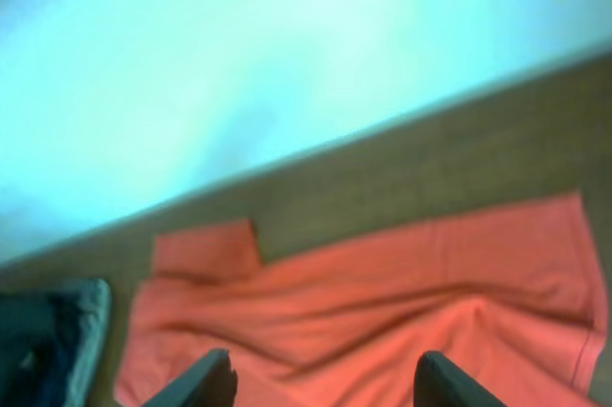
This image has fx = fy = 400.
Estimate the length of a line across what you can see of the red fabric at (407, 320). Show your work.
Actual span ≈ 66.1 cm
Endpoints: (130, 322), (606, 320)
Span in the image = sqrt((606 - 130)^2 + (322 - 320)^2) = 476 px
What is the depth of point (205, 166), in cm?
65.2
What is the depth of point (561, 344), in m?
0.416
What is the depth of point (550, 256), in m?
0.451
